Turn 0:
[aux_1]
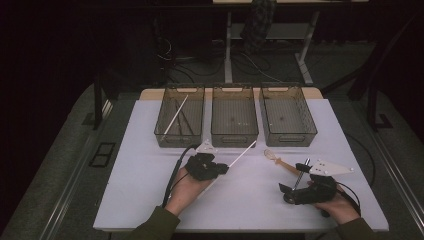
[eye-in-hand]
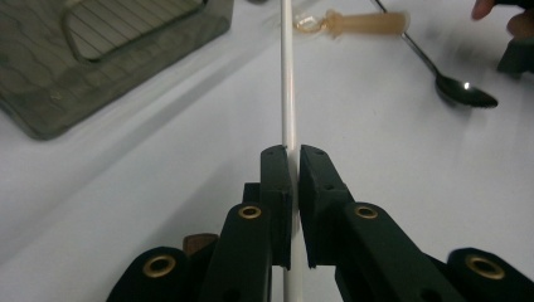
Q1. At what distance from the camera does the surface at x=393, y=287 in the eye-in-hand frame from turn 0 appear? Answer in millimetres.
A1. approximately 47 mm

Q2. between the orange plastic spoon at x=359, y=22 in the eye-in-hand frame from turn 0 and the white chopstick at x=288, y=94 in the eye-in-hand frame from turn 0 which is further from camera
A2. the orange plastic spoon

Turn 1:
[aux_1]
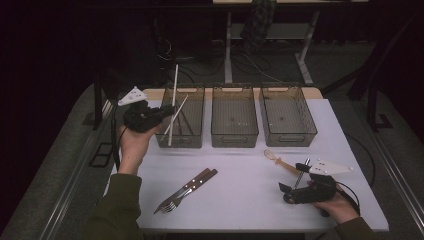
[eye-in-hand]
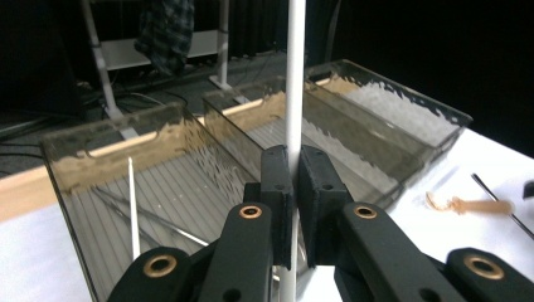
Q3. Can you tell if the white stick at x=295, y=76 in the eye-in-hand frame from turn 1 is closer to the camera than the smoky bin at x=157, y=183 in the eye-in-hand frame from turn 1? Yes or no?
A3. yes

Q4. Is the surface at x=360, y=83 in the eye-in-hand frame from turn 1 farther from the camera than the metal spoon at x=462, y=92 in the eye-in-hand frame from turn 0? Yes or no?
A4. yes

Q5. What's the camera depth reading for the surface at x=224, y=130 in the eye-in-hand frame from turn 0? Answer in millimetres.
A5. approximately 163 mm

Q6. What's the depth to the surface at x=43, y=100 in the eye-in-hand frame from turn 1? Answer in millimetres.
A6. approximately 1276 mm

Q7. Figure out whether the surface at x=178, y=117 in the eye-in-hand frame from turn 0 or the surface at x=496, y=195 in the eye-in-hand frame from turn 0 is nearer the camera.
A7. the surface at x=178, y=117 in the eye-in-hand frame from turn 0

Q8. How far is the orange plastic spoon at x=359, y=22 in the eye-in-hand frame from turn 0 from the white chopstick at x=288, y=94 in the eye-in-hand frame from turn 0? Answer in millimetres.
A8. approximately 169 mm

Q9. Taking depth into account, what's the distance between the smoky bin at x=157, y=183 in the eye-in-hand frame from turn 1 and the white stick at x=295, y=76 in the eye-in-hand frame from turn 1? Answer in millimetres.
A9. approximately 277 mm

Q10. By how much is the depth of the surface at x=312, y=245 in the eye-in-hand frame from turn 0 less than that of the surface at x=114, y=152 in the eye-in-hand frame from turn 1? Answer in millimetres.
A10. 260 mm

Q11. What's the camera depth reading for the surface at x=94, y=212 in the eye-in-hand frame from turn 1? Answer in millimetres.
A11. approximately 300 mm

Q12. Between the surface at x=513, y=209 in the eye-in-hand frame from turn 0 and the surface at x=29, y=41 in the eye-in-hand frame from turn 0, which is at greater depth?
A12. the surface at x=513, y=209 in the eye-in-hand frame from turn 0

